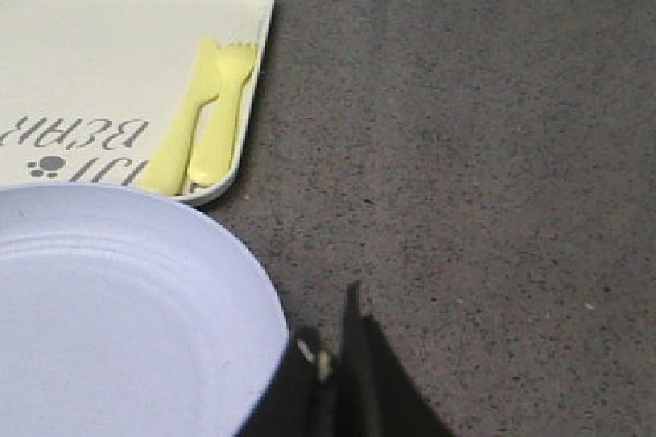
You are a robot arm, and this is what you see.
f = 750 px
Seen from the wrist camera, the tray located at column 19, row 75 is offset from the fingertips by twenty centimetres to the left.
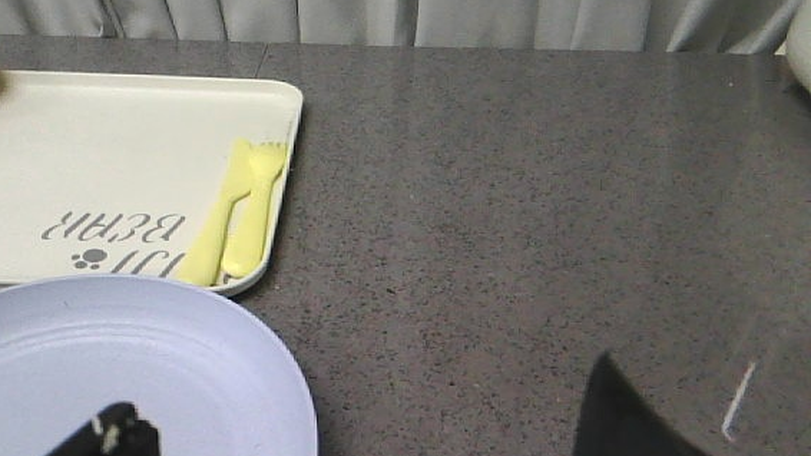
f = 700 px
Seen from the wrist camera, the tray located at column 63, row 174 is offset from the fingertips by twenty centimetres to the left.
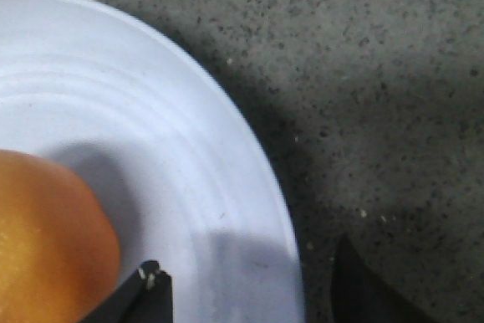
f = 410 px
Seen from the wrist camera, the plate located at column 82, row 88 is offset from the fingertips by six centimetres to the left.
